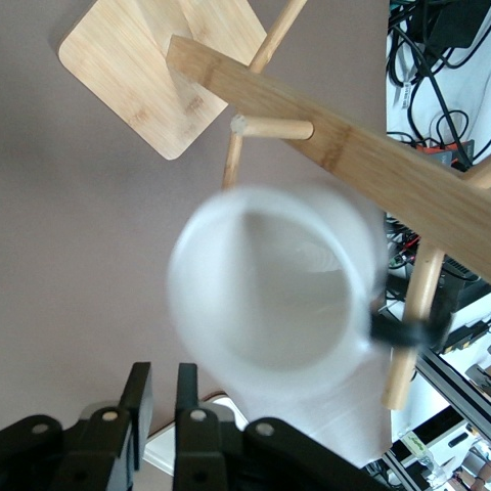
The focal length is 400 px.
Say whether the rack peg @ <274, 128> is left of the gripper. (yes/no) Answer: No.
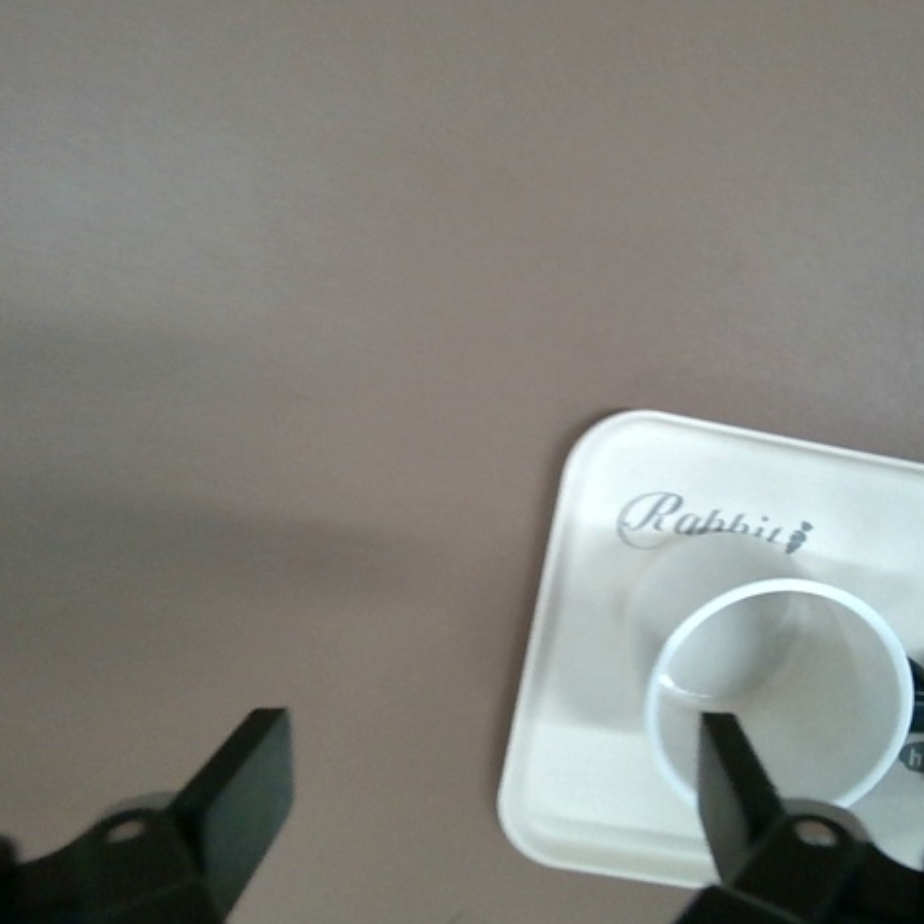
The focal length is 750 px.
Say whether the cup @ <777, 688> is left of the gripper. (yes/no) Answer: No.
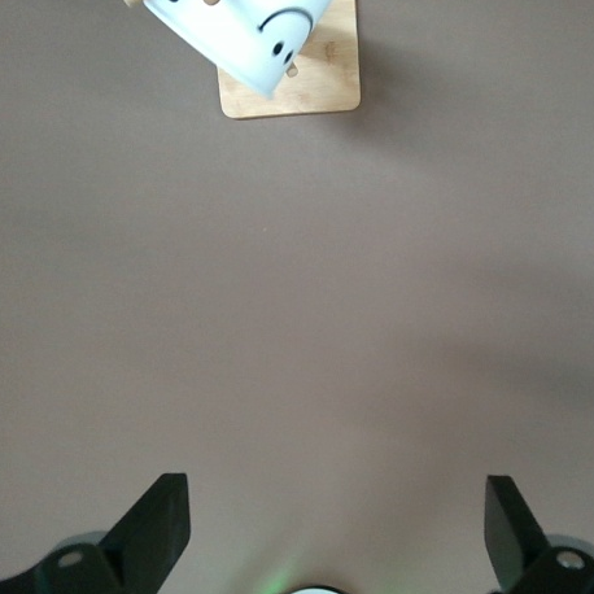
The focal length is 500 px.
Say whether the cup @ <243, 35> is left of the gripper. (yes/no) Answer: Yes.
